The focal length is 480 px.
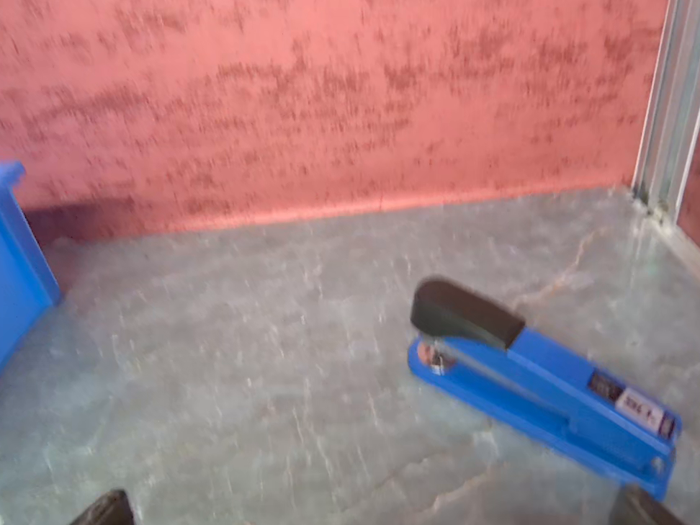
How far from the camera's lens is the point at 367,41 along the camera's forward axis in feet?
1.40

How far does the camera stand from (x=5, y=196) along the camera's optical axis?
38.5 cm

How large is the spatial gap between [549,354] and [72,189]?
492 millimetres

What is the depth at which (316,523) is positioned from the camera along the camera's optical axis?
25.0cm

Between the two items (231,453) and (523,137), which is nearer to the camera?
(231,453)

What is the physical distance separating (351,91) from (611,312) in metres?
0.28

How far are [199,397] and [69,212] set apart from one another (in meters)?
0.32

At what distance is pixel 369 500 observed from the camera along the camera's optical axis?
256 millimetres

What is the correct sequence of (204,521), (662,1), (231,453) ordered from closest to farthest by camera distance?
(204,521) < (231,453) < (662,1)

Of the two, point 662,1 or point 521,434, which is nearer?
point 521,434

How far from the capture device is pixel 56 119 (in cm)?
47.5

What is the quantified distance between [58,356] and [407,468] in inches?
10.97

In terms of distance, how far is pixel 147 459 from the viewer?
293mm

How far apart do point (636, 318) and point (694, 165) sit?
210mm

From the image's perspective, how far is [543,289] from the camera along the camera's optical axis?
1.184 feet

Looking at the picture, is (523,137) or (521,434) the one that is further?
(523,137)

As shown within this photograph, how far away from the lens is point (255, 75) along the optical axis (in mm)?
445

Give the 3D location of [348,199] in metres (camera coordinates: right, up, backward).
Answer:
(-0.001, 0.064, -0.513)

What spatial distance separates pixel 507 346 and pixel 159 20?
0.38 m

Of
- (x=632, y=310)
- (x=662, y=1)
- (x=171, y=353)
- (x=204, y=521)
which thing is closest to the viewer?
(x=204, y=521)

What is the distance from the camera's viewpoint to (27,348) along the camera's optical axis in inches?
15.31

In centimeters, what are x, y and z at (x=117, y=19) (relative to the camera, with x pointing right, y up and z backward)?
(-20.3, 19.8, -42.3)

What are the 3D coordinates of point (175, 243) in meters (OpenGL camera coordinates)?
(-0.173, 0.019, -0.489)
